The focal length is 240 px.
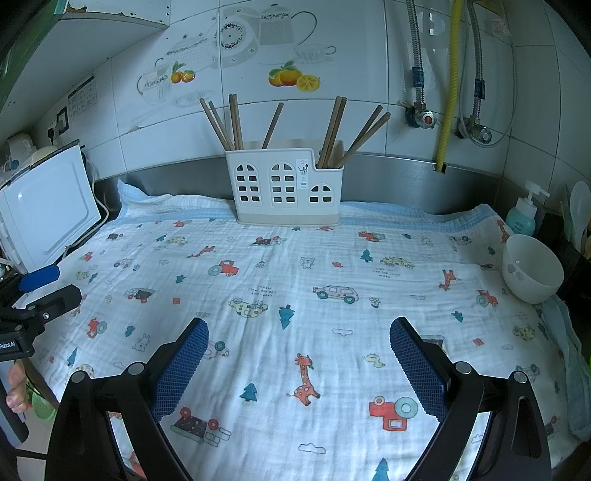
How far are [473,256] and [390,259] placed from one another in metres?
0.16

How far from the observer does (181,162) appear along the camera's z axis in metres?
0.48

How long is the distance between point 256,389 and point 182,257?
0.837 feet

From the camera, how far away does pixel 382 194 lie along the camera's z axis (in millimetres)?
461

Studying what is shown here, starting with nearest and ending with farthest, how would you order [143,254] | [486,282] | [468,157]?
[486,282], [143,254], [468,157]

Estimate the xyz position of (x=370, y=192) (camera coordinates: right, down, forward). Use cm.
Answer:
(15.5, -10.1, 46.4)

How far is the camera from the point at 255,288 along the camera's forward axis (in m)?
0.29

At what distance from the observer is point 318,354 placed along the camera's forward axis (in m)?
0.21

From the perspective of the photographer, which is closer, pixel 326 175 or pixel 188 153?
pixel 326 175

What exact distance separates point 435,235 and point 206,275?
1.302 ft

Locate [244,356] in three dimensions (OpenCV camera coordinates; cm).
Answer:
(-5.1, 11.5, 21.1)

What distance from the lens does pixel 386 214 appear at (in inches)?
17.86

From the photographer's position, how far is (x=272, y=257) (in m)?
0.34

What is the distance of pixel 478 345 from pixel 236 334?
28.0 cm

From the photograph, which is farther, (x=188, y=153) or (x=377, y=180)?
(x=188, y=153)

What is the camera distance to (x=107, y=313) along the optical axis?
9.83 inches

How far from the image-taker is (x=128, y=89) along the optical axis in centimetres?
38.6

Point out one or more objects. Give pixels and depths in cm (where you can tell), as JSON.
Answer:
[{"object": "bowl", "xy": [531, 268]}, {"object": "holder", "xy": [285, 188], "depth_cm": 38.3}]
